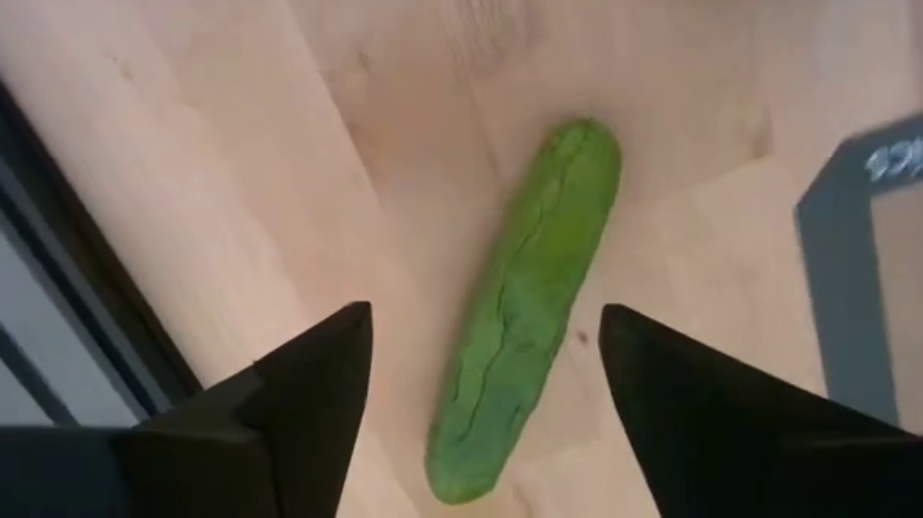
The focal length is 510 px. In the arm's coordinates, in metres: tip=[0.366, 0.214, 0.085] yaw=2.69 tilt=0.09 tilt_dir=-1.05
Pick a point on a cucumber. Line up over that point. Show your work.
Cucumber: at (522, 308)
Where the gripper would land: (489, 226)
Offset right in the picture ≈ 0.011 m
Offset up in the picture ≈ -0.021 m
Picture right, in the arm's axes = (cos(yaw), sin(yaw)) = (cos(2.69), sin(2.69)) = (-0.900, 0.436)
Picture up, in the arm's axes = (-sin(yaw), cos(yaw)) = (-0.436, -0.900)
Move = offset right · picture right + offset up · picture up = 0.011 · (-0.900, 0.436) + (-0.021) · (-0.436, -0.900) = (-0.001, 0.024) m
Goal = tip + move = (0.366, 0.214) + (-0.001, 0.024) = (0.365, 0.238) m
Distance to move = √((-0.001)² + 0.024²) = 0.024 m
Lined up already (within 0.02 m)? 0.024 ≥ 0.02, so no
